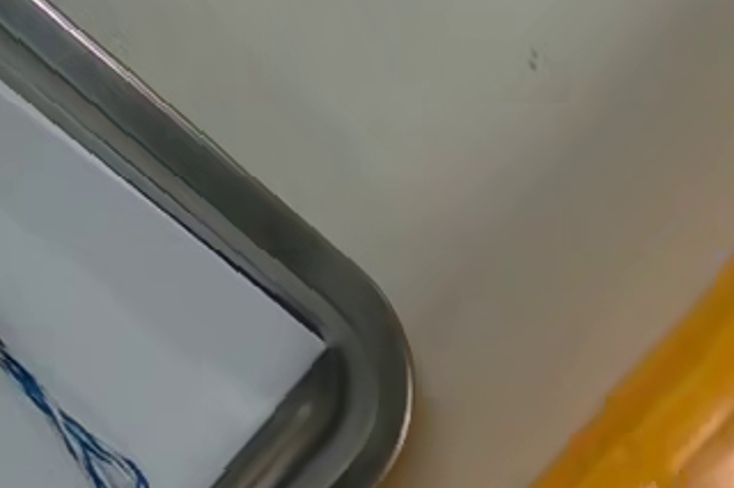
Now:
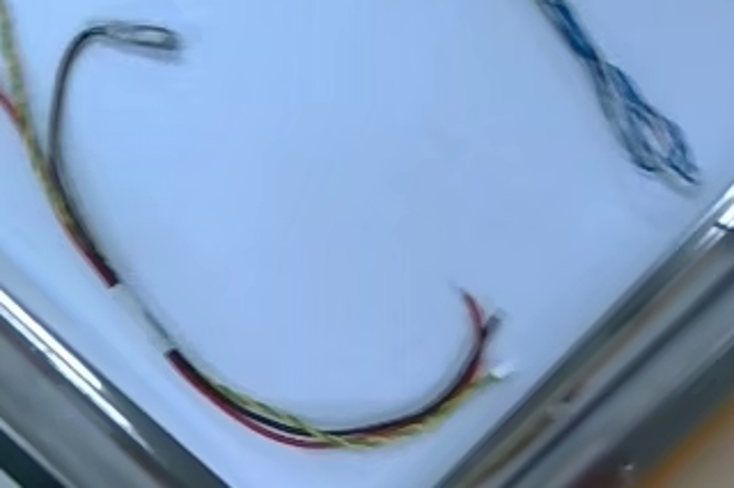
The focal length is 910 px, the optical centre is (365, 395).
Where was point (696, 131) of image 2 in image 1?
[151, 468]
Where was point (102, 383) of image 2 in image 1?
out of view
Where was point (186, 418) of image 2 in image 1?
out of view
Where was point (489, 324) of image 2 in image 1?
out of view
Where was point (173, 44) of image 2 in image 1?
out of view
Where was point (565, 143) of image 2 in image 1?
[40, 483]
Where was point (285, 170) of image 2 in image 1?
out of view
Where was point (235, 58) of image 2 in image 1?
out of view
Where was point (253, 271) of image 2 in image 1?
out of view
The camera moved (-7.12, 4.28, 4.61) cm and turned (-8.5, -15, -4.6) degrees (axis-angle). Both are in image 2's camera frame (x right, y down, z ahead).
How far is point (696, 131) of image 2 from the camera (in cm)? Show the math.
Same point in image 1: (151, 468)
Lens distortion: small
With the camera's turn undone = (151, 468) rotated by (8.5, 15, 4.6) degrees = (394, 324)
Shift in x = 394 - 696 = -302 px
Pixels from centre = 394 - 365 = 29 px
Depth = (focal length * move right - pixels from centre * move ahead) / shift = (910 * (-7.12) - 29 * 4.61) / (-302) = (-6479.2 - 133.69) / (-302) = -6612.89 / (-302) = 21.9 cm
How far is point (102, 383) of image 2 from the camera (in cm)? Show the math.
Same point in image 1: out of view, so can't triangulate
Estimated depth ≈ 25.8 cm
